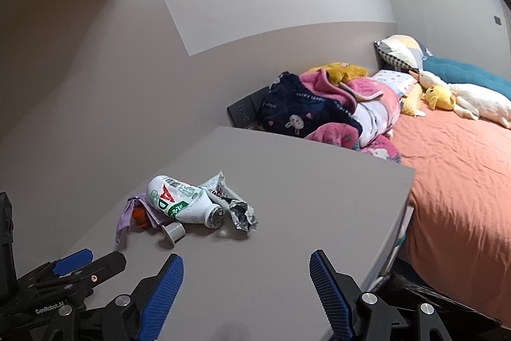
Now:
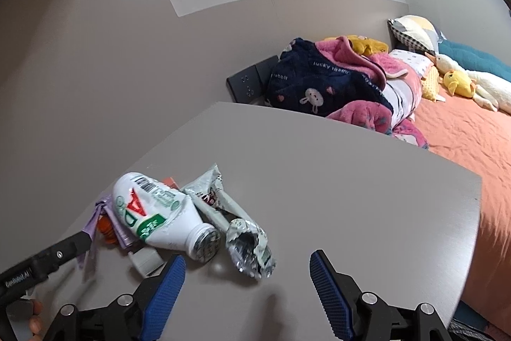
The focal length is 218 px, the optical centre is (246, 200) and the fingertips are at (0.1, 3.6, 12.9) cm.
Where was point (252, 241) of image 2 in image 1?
[244, 209]
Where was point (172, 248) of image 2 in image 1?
[193, 221]
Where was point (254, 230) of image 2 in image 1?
[245, 203]
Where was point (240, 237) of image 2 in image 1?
[236, 207]
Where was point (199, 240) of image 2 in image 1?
[212, 213]
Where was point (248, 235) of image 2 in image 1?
[242, 207]
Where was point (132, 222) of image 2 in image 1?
[164, 206]
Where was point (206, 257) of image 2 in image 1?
[216, 225]
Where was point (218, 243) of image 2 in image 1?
[223, 217]
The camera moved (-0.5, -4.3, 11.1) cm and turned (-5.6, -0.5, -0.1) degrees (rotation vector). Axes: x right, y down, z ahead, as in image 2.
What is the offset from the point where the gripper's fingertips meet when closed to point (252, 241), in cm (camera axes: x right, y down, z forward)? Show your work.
Same point in image 1: (244, 209)
Lens distortion: small
Without the rotation = (244, 209) rotated by (5.6, 0.5, 0.1) degrees = (246, 188)
Shift in y = 188 - 241 = -53 px
Pixels from centre = 188 - 200 = -12 px
Depth = (focal length · move down - pixels from centre · move ahead) / shift = (218 · (-4.3) - (-12) · 11.1) / (-53) = (-937.4 - (-133.2)) / (-53) = -804.2 / (-53) = 15.2 cm
Right of the camera = (x - centre x) · depth / focal length = (252 - 246) · 15.2 / 218 = 0.4 cm
Down from the camera = (y - centre y) · depth / focal length = (241 - 200) · 15.2 / 218 = 2.9 cm
From the fingertips = (right, down, depth) - fingertips = (0.4, 2.9, 15.2) - (0.1, 3.6, 12.9) = (0.3, -0.7, 2.3) cm
Is that point where the fingertips would close? no
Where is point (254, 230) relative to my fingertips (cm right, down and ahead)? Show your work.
Same point in image 1: (245, 203)
Lens distortion: small
Without the rotation = (245, 203) rotated by (5.6, 0.5, 0.1) degrees = (247, 182)
Shift in y = 182 - 230 = -48 px
Pixels from centre = 182 - 200 = -18 px
Depth = (focal length · move down - pixels from centre · move ahead) / shift = (218 · (-4.3) - (-18) · 11.1) / (-48) = (-937.4 - (-199.8)) / (-48) = -737.6 / (-48) = 15.4 cm
Right of the camera = (x - centre x) · depth / focal length = (254 - 246) · 15.4 / 218 = 0.6 cm
Down from the camera = (y - centre y) · depth / focal length = (230 - 200) · 15.4 / 218 = 2.1 cm
From the fingertips = (right, down, depth) - fingertips = (0.6, 2.1, 15.4) - (0.1, 3.6, 12.9) = (0.5, -1.5, 2.5) cm
Is that point where the fingertips would close? no
